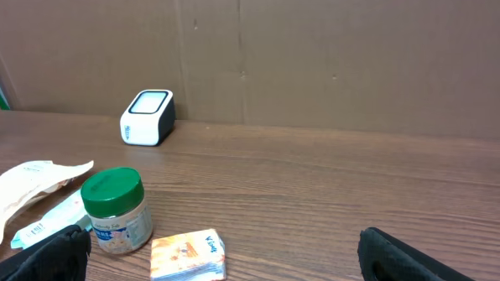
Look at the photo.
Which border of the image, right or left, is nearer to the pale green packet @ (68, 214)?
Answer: left
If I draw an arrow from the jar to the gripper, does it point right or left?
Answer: right
